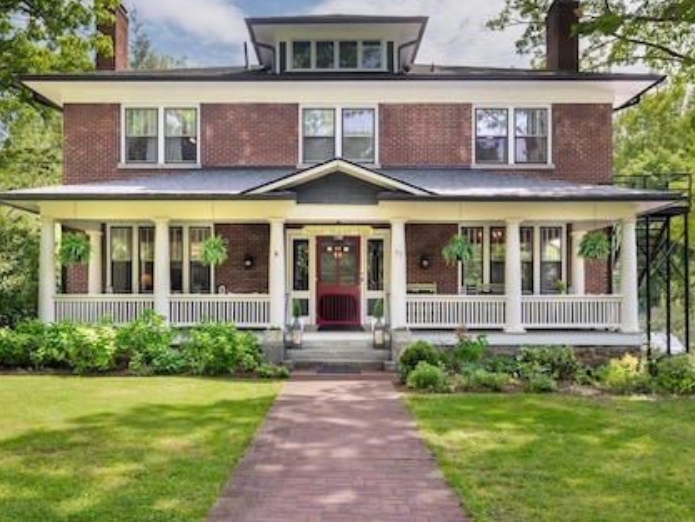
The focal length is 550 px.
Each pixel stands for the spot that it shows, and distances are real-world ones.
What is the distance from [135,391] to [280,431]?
140 inches

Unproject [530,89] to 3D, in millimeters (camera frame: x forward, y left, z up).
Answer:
(15143, -4884, 4551)

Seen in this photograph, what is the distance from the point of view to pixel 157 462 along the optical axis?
5471 mm

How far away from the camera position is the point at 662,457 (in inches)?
234

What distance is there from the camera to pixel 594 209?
502 inches

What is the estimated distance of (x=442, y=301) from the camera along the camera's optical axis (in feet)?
42.0

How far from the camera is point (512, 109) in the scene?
15.4 metres

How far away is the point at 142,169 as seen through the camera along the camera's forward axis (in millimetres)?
15057

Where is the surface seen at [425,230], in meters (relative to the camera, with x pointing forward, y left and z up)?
(14.97, -2.10, 0.78)

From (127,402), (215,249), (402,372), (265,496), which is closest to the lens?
(265,496)

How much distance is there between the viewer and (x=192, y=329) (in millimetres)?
11668

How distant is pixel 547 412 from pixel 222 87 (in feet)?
38.0

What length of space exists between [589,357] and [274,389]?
720 cm

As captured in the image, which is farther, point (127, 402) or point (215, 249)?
point (215, 249)

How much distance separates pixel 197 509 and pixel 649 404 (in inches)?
297

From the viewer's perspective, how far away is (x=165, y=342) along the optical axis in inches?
455

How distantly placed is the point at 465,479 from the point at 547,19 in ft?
52.3

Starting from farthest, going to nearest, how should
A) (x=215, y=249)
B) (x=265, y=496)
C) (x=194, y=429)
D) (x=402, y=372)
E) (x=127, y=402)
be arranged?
(x=215, y=249)
(x=402, y=372)
(x=127, y=402)
(x=194, y=429)
(x=265, y=496)

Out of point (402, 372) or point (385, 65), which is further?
point (385, 65)

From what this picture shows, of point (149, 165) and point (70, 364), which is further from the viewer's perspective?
point (149, 165)

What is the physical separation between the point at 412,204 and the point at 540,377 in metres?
4.82

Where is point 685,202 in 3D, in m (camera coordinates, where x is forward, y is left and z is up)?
(14.58, -8.74, 1.48)

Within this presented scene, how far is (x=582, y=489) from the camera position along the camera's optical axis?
4922 mm
